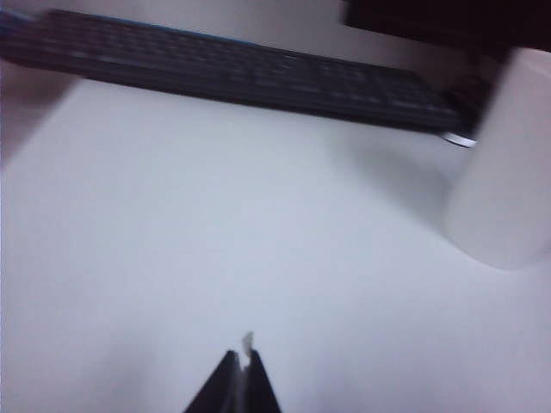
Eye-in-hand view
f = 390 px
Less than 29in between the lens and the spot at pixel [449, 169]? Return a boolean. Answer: true
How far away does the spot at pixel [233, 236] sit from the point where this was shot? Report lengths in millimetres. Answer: Roughly 234mm from the viewpoint.
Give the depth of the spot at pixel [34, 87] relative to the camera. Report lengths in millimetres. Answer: 319mm from the camera.
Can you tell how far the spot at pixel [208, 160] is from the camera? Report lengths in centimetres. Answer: I'd estimate 29.0cm.
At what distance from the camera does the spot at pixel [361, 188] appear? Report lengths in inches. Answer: Depth: 12.0in.
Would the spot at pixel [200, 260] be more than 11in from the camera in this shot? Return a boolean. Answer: false
